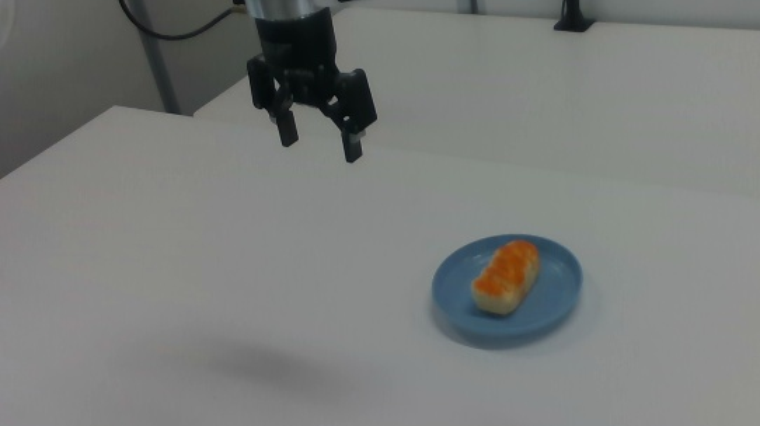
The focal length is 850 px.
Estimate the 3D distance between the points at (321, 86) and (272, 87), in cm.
9.7
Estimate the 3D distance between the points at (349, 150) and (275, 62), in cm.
12.2
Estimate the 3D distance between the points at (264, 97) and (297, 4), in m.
0.16
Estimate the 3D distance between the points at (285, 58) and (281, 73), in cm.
5.5
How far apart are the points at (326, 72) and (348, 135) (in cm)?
7.2
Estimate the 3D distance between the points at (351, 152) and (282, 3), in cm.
17.7
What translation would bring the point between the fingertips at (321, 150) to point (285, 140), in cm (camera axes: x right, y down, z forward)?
-4.2, -1.2, 1.0
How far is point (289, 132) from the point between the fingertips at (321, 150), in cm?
4.6
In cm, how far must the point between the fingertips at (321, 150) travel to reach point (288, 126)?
4.9
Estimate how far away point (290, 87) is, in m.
0.89
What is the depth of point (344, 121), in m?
0.88
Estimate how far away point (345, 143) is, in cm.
90.0
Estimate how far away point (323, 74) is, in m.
0.86
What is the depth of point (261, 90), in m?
0.93
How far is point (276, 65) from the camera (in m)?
0.85
